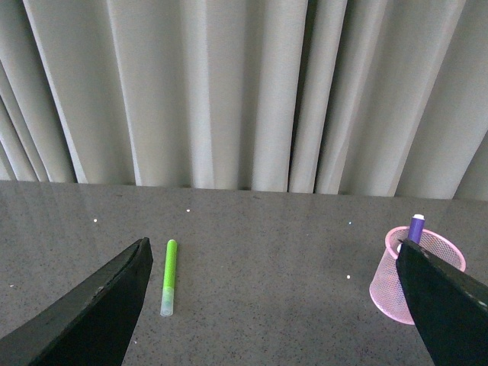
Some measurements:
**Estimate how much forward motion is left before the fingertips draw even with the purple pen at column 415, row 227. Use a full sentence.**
Ignoring sideways offset, the purple pen at column 415, row 227 is ahead of the fingertips along the approach axis by 24 cm.

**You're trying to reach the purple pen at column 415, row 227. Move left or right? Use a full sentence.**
To reach the purple pen at column 415, row 227, the hand has to go right.

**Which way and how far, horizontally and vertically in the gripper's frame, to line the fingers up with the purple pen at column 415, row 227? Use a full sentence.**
The in-plane displacement from the gripper axis to the purple pen at column 415, row 227 amounts to 21 cm to the right and 17 cm down.

